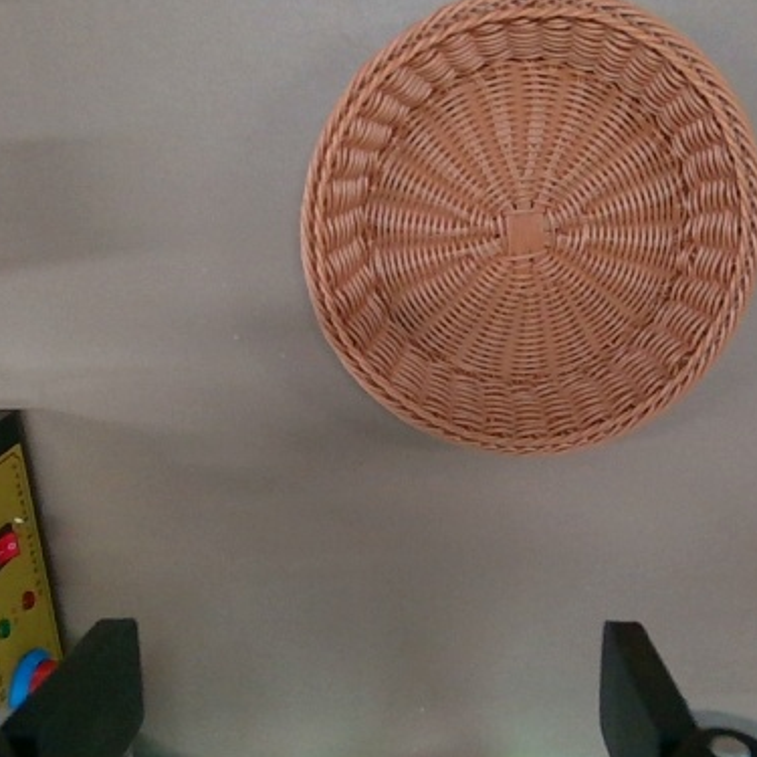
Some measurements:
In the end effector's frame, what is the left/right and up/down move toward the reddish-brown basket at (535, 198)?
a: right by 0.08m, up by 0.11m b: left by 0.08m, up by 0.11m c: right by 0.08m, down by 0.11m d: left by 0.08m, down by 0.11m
a
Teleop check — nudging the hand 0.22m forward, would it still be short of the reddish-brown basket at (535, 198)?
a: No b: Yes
b
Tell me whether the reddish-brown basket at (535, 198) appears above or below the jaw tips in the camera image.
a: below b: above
b
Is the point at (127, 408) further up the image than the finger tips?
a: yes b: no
a
